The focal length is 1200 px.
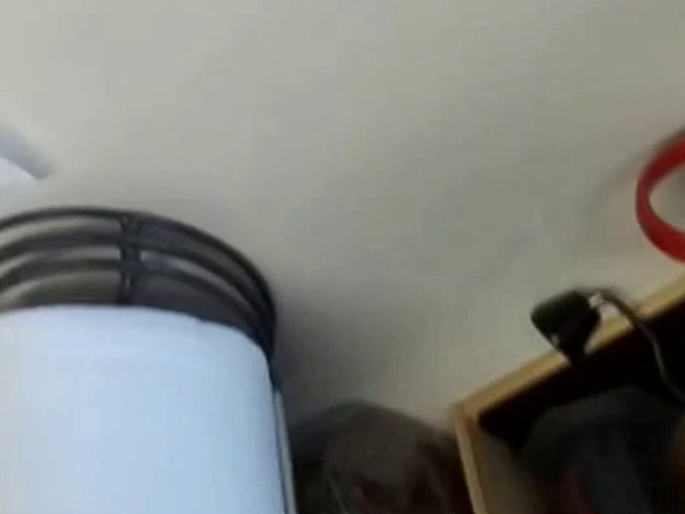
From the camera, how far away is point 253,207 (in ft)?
2.002

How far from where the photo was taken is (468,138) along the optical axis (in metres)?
0.591

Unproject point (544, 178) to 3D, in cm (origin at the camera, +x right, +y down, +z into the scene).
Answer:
(10.2, -4.1, 61.4)

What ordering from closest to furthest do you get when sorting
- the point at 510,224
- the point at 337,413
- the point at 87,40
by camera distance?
the point at 87,40 → the point at 510,224 → the point at 337,413

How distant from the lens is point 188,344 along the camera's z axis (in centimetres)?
59.7

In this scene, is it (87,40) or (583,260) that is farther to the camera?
(583,260)

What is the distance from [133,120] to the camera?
1.856ft

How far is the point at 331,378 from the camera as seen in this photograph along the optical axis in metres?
0.718

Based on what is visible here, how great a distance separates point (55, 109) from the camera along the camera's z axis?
55.8 centimetres

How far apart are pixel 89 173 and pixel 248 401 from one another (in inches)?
4.98

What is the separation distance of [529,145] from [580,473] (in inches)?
8.27

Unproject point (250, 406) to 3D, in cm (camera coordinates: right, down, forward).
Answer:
(-4.2, 7.2, 60.3)

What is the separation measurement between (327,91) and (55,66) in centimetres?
11.0

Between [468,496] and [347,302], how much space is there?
0.515 feet

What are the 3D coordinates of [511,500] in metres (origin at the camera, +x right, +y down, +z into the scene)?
(0.099, 0.145, 0.712)

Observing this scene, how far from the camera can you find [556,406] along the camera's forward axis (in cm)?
72.3

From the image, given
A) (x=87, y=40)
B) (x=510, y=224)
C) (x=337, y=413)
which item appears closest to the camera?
(x=87, y=40)

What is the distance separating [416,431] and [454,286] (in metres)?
0.123

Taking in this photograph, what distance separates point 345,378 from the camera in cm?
72.0

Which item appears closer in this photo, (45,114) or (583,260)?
(45,114)

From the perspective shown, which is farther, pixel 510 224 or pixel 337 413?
pixel 337 413

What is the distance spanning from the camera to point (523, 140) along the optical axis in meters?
0.594

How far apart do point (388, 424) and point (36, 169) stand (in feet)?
0.870
